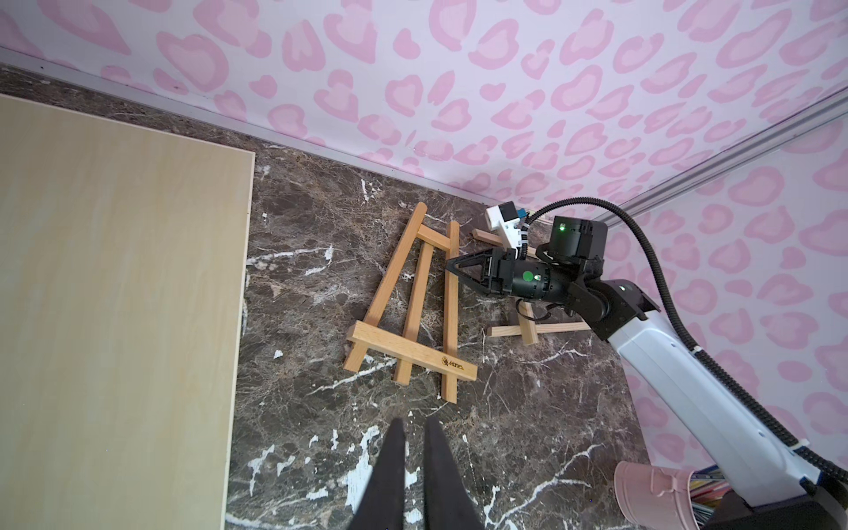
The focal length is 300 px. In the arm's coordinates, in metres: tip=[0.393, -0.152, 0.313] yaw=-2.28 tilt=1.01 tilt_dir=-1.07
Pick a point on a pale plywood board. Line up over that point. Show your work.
Pale plywood board: at (125, 203)
Going straight down, the gripper lands at: (281, 422)
Error right in the picture ~ -0.197 m
Error up in the picture ~ 0.201 m
Picture right, in the arm's axes = (cos(yaw), sin(yaw)) = (cos(-2.28), sin(-2.28)) = (-0.651, -0.759)
Picture up, in the arm's axes = (-sin(yaw), cos(yaw)) = (0.759, -0.651)
Move = error right * picture right + error up * picture up = -0.197 * (-0.651, -0.759) + 0.201 * (0.759, -0.651) = (0.281, 0.019) m
Target = tip + move = (0.393, -0.152) + (0.281, 0.019) = (0.674, -0.133) m
Distance to move = sqrt(0.281**2 + 0.019**2) = 0.282 m
Lined up before the move (within 0.02 m)? 0.282 >= 0.02, so no
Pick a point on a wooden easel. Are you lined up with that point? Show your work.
Wooden easel: at (366, 335)
Going straight down, the gripper lands at: (281, 422)
Error right in the picture ~ 0.076 m
Error up in the picture ~ 0.089 m
Picture right, in the arm's axes = (cos(yaw), sin(yaw)) = (cos(-2.28), sin(-2.28)) = (-0.651, -0.759)
Picture up, in the arm's axes = (-sin(yaw), cos(yaw)) = (0.759, -0.651)
Move = error right * picture right + error up * picture up = 0.076 * (-0.651, -0.759) + 0.089 * (0.759, -0.651) = (0.018, -0.116) m
Target = tip + move = (0.393, -0.152) + (0.018, -0.116) = (0.411, -0.268) m
Distance to move = sqrt(0.018**2 + (-0.116)**2) = 0.117 m
Lined up (within 0.02 m)? 0.117 >= 0.02, so no
